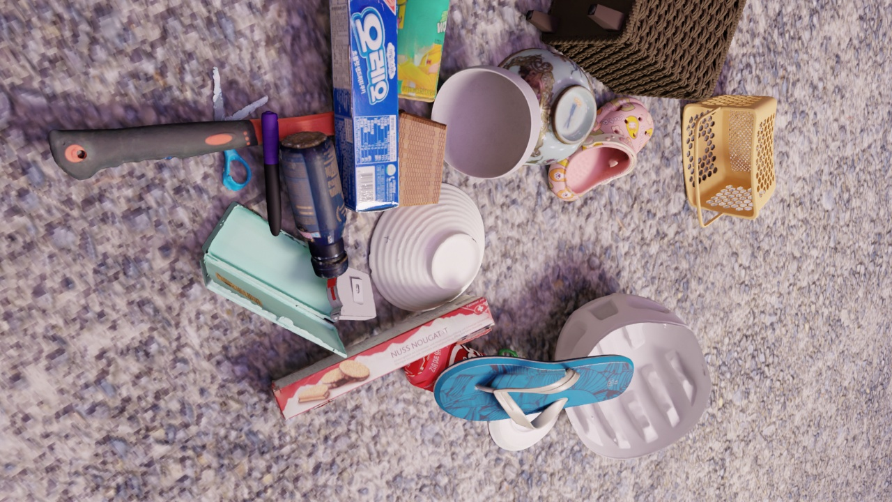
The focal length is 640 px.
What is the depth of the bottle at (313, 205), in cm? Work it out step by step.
Edge pixels: (302, 131), (328, 278)
Actual size: about 15.9 cm
Apparent size = sqrt((328 - 302)^2 + (278 - 131)^2) = 149 px
Depth = focal length * actual size / apparent size = 640 * 15.9 / 149 = 68.3 cm
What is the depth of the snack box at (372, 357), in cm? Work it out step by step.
Edge pixels: (275, 401), (489, 308)
Actual size: about 28.4 cm
Apparent size = sqrt((489 - 275)^2 + (401 - 308)^2) = 233 px
Depth = focal length * actual size / apparent size = 640 * 28.4 / 233 = 78.0 cm
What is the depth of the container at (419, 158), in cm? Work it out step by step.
Edge pixels: (421, 116), (419, 205)
Actual size: about 10.4 cm
Apparent size = sqrt((421 - 419)^2 + (205 - 116)^2) = 89 px
Depth = focal length * actual size / apparent size = 640 * 10.4 / 89 = 74.8 cm
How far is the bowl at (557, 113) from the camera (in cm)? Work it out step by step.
Edge pixels: (533, 48), (563, 159)
Actual size: about 15.0 cm
Apparent size = sqrt((563 - 533)^2 + (159 - 48)^2) = 115 px
Depth = focal length * actual size / apparent size = 640 * 15.0 / 115 = 83.5 cm
